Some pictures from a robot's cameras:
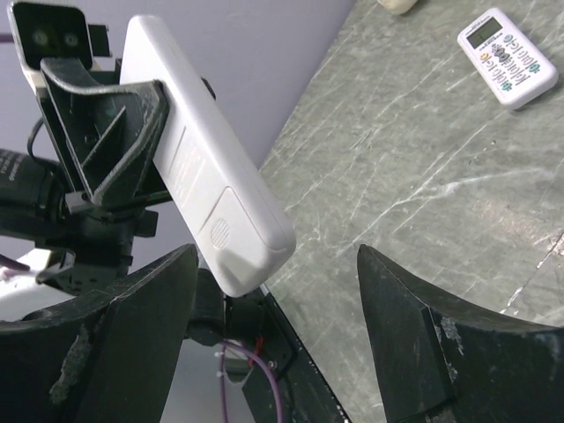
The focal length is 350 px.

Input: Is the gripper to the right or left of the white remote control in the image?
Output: left
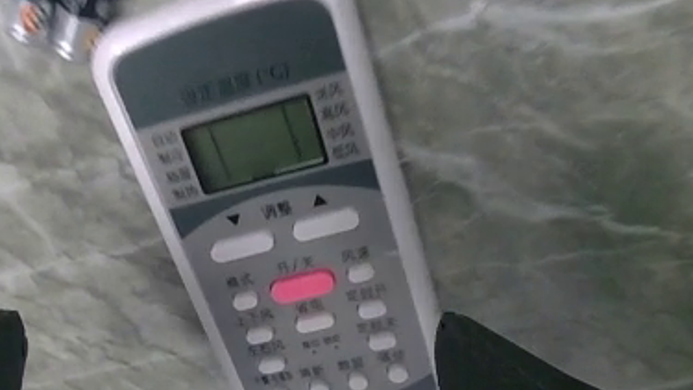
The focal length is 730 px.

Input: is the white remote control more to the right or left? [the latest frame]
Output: left
